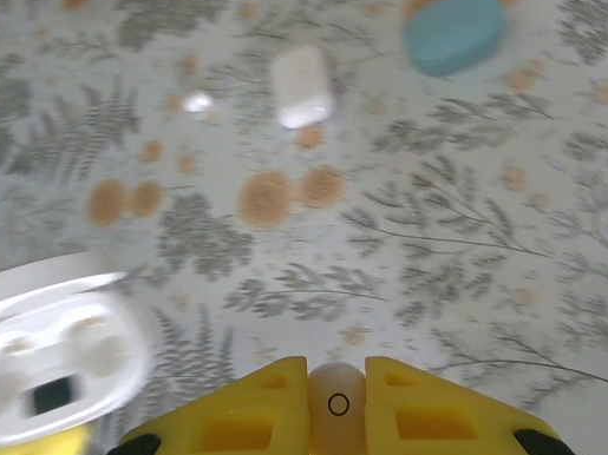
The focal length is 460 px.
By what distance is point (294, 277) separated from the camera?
300mm

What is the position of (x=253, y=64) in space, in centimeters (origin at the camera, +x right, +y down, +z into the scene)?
(-3.9, -12.6, 35.2)

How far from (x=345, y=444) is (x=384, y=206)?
212 millimetres

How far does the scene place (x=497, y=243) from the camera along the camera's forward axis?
0.253 m

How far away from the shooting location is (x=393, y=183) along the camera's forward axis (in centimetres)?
28.6

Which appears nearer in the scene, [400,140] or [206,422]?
[206,422]

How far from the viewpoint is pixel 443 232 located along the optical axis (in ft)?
0.876

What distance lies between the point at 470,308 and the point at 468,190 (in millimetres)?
68

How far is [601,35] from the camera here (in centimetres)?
25.1

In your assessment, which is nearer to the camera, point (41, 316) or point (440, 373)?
point (41, 316)

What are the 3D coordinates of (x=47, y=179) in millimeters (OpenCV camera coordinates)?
(-228, -43, 420)

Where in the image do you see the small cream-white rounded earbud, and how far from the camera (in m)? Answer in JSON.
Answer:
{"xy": [337, 433], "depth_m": 0.084}

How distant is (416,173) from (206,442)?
0.771ft

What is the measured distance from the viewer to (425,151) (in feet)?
0.923

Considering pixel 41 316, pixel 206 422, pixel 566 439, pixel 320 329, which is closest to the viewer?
pixel 206 422

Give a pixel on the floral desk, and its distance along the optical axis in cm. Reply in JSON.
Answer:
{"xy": [540, 221], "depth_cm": 24.6}

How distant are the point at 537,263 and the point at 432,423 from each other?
0.201 m

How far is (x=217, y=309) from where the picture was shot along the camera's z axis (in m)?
0.319

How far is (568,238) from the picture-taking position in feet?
0.782

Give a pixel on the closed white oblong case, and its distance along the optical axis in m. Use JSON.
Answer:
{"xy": [301, 85], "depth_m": 0.304}

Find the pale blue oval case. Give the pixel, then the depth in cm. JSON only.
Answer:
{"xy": [457, 30], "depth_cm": 26.3}
